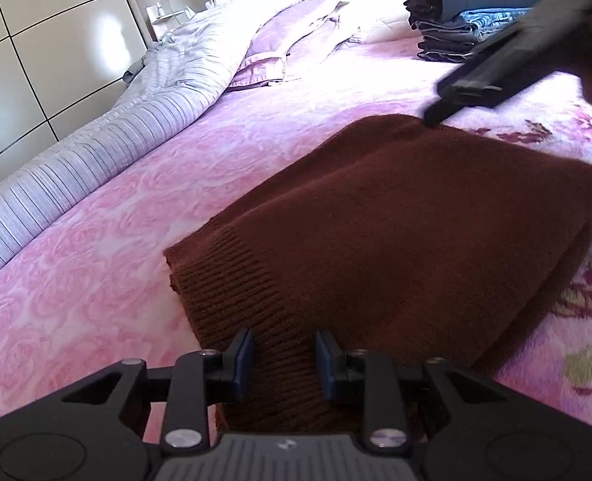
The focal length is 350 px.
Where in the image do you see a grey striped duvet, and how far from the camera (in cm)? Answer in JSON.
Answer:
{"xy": [58, 166], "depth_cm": 56.9}

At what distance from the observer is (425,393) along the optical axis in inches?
3.30

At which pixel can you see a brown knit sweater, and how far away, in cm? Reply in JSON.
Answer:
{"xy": [386, 236], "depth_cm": 18.6}

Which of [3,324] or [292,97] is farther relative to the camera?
[292,97]

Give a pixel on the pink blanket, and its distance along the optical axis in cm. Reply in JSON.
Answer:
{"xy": [83, 236], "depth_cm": 43.6}

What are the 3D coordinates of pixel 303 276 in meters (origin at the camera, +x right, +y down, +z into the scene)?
(0.004, 0.018, 0.180)

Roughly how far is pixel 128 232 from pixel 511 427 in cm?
41.4

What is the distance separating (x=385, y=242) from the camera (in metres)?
0.182

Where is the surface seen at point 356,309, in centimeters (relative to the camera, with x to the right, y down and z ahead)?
(2.7, 3.1, 15.5)

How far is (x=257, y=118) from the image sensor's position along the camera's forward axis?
630 millimetres

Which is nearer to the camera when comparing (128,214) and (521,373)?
(521,373)

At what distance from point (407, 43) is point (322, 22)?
26.6 centimetres

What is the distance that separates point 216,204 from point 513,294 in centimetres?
30.0

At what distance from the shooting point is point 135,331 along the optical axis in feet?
0.745

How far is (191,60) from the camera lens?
82.8 cm

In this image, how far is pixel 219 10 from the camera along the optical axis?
91.7 cm

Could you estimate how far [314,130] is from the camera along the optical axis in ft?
1.539

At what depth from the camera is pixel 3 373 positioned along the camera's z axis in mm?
232

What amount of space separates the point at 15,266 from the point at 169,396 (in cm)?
59.1

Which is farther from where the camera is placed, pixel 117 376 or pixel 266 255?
pixel 266 255
